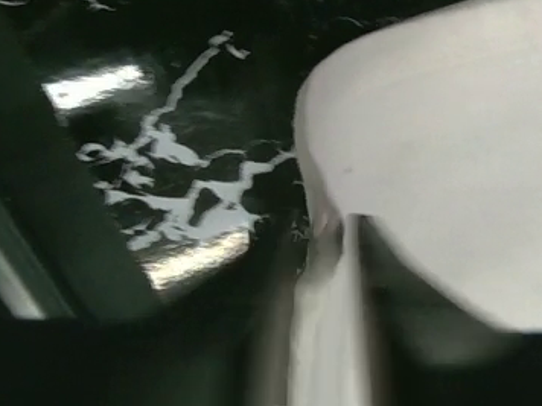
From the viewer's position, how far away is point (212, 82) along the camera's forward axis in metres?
0.21

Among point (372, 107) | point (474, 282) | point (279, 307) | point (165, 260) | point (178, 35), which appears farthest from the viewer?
point (474, 282)

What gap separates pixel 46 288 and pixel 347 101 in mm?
136

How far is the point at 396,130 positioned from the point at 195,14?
0.09 metres

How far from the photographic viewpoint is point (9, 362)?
3.6 cm

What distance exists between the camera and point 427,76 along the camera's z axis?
0.22 metres

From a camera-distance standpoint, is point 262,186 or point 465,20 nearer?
point 465,20

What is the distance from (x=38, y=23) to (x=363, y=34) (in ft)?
0.35

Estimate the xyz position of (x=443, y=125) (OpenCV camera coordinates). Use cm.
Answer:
(6.9, -3.1, 23.0)

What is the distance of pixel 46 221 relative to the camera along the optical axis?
227 millimetres

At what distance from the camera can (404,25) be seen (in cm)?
20.8

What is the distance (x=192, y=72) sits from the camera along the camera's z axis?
206mm

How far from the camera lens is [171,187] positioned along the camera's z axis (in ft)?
0.75

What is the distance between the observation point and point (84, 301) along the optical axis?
0.25 metres

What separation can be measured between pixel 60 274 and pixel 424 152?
0.493 ft

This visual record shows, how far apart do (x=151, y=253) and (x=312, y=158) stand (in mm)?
73

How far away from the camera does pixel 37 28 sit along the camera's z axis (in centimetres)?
19.2

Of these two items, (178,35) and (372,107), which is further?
(372,107)

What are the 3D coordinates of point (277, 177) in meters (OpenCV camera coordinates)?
(0.003, -0.010, 0.232)

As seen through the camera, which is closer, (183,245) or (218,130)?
(218,130)

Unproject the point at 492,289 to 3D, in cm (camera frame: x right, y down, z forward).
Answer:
(10.6, 4.2, 27.9)

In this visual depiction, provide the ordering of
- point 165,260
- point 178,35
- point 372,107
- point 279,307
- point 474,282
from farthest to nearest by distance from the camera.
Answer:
point 474,282, point 165,260, point 372,107, point 178,35, point 279,307
